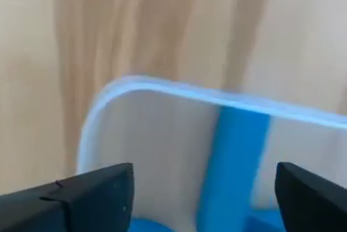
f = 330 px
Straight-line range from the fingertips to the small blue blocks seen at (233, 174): 8.1 centimeters.
